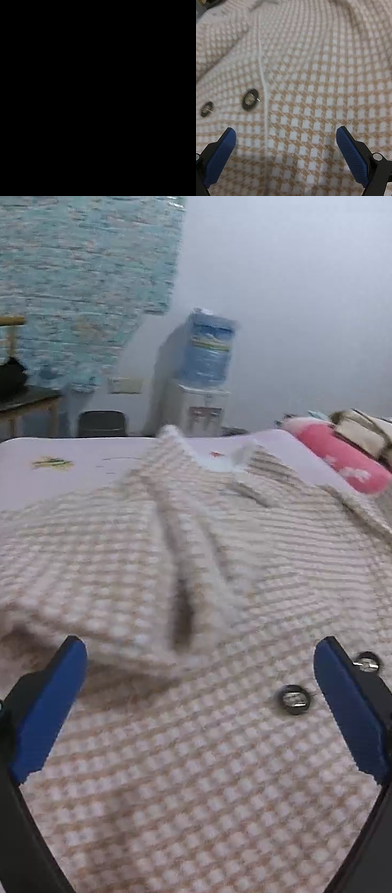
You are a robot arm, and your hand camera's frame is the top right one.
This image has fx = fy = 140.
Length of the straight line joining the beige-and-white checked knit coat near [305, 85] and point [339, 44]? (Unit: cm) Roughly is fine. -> 6 cm.
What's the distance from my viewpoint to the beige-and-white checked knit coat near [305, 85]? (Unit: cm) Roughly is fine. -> 14 cm.
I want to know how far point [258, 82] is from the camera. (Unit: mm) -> 155 mm.
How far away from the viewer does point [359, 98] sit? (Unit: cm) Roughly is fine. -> 12 cm.
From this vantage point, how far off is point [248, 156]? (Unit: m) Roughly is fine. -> 0.12 m.
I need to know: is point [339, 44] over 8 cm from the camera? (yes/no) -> Yes.
